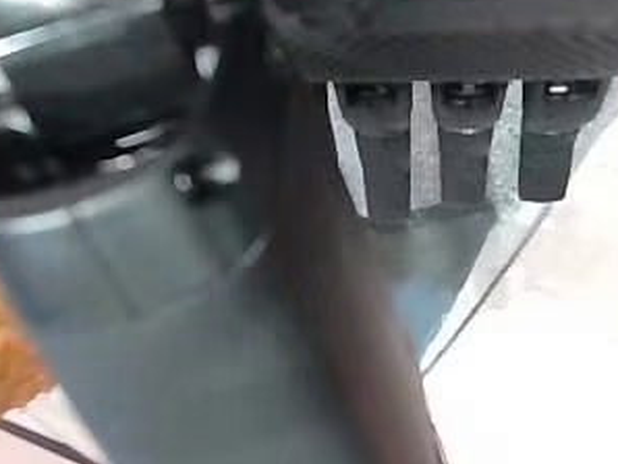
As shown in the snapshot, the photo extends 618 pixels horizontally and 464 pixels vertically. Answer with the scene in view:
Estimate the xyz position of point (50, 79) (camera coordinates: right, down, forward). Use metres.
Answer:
(-0.022, -0.013, 0.058)

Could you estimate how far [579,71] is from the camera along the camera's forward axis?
71 millimetres

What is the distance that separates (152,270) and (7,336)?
0.288m

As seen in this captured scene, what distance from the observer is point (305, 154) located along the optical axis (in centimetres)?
6.6

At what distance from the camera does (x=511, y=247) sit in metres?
0.658

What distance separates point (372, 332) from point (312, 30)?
0.034 m

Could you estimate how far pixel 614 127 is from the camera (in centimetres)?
56.9

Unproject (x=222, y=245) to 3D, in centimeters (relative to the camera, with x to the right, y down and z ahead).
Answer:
(-0.7, 0.1, 5.6)

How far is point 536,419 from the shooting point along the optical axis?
0.711 metres

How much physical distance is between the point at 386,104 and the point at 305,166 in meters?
0.061

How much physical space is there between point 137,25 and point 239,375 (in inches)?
1.29

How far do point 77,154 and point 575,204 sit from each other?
0.625 m

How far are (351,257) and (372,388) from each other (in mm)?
15

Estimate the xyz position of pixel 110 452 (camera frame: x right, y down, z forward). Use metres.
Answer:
(-0.020, 0.023, 0.067)

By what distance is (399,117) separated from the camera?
12.7 centimetres

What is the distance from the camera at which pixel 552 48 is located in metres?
0.067

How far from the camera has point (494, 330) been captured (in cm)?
70.2

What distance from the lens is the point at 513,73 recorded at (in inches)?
2.92

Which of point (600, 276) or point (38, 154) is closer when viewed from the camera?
point (38, 154)

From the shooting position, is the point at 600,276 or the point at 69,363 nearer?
the point at 69,363

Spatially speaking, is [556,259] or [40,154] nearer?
[40,154]
